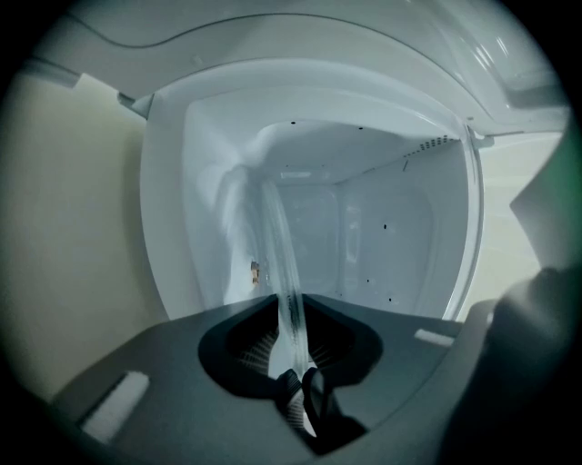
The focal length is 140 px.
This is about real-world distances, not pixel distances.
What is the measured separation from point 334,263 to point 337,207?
0.133m

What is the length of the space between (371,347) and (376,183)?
0.667 feet

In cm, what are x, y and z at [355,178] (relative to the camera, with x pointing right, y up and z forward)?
(12.5, 9.6, 23.3)

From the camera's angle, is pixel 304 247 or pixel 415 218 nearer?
pixel 415 218

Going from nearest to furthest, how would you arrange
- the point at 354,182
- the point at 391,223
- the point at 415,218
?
the point at 415,218 → the point at 391,223 → the point at 354,182

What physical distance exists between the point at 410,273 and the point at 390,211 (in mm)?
85

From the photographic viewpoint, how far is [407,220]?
0.131 m

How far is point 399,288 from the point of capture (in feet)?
0.495

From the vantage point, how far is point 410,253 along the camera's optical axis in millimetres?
133

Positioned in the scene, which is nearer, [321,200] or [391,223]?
[391,223]

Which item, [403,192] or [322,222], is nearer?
[403,192]

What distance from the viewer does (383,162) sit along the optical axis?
0.141 metres

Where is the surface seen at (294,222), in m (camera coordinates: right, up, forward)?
(0.014, 0.015, 0.300)

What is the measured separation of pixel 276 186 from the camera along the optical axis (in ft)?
0.881

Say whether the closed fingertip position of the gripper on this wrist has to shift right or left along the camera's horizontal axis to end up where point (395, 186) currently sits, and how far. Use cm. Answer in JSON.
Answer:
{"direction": "right", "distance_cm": 12.3}

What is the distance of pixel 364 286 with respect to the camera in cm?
23.8

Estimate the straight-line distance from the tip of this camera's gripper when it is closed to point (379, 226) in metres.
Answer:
0.167

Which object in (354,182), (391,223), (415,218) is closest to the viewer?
(415,218)

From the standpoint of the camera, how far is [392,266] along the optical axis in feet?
0.552

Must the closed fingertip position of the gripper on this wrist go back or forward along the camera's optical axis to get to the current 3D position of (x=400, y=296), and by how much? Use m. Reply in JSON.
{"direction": "forward", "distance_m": 0.037}

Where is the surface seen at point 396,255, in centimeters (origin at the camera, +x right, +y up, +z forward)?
(14.9, -3.6, 16.0)

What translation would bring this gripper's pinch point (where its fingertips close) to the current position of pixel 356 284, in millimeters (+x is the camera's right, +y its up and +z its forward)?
(137, -62, 152)

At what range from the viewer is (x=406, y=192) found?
0.124 meters

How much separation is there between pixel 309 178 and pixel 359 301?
0.884ft

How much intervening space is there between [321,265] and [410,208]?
0.227m

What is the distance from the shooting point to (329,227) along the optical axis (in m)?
0.302

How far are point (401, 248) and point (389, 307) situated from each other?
9.7cm
